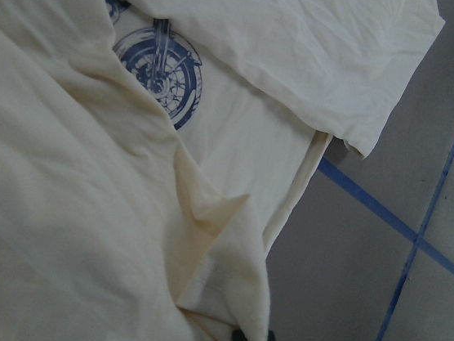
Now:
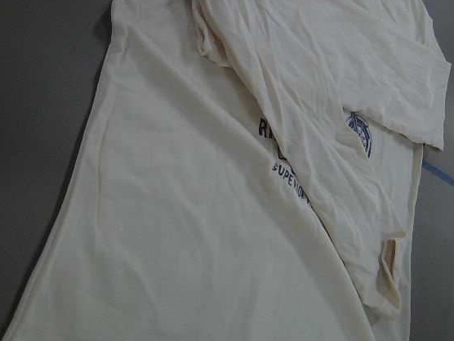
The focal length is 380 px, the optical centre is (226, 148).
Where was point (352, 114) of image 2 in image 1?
[157, 24]
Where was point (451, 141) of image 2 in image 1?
[407, 151]
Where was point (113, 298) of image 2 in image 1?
out of view
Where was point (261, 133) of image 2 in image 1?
out of view
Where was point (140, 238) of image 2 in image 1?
out of view
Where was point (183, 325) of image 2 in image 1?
out of view
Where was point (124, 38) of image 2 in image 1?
out of view
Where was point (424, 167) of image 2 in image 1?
[328, 176]
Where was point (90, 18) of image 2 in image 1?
out of view
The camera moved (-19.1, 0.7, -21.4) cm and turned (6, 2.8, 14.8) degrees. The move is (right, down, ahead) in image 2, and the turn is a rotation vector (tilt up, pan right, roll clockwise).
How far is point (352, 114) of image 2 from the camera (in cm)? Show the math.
Match in image 1: (157, 24)
Lens distortion: small
Without the rotation = (157, 24) rotated by (-6, -2.8, -14.8) degrees = (116, 89)
Shift in x = 116 - 352 = -236 px
Pixels from centre = 116 - 226 = -110 px
Depth = (focal length × move right - pixels from centre × move ahead) / shift = (380 × (-19.1) - (-110) × (-21.4)) / (-236) = (-7258 - 2354) / (-236) = -9612 / (-236) = 40.7 cm
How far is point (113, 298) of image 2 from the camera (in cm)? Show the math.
Match in image 1: out of view, so can't triangulate
Depth by eye ≈ 22.9 cm
